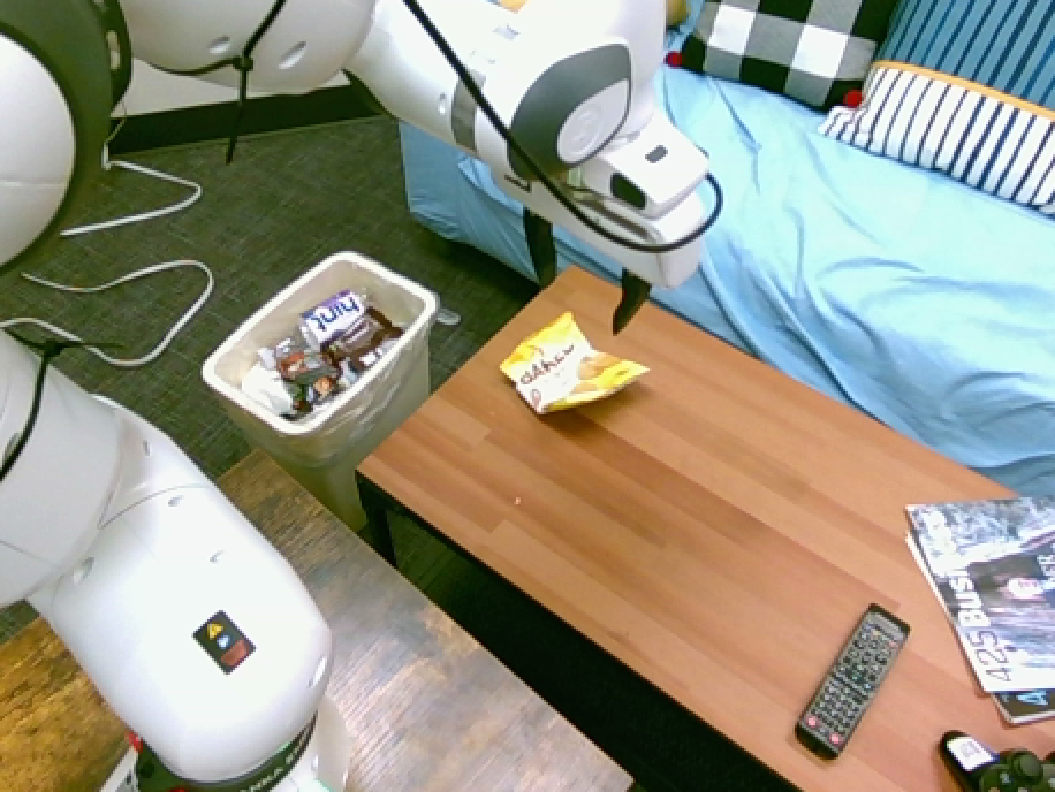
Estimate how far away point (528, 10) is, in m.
0.563
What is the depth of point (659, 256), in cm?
69.2
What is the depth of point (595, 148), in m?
0.590
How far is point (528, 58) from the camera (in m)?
0.545
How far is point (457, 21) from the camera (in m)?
0.575
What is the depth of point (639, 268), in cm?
72.1
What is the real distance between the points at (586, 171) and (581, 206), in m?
0.066
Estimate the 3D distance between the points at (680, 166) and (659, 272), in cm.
8.8
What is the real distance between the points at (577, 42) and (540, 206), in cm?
22.9
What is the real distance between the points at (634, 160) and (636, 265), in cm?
9.9
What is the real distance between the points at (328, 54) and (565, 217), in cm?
39.9
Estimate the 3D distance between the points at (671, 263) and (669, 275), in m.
0.013
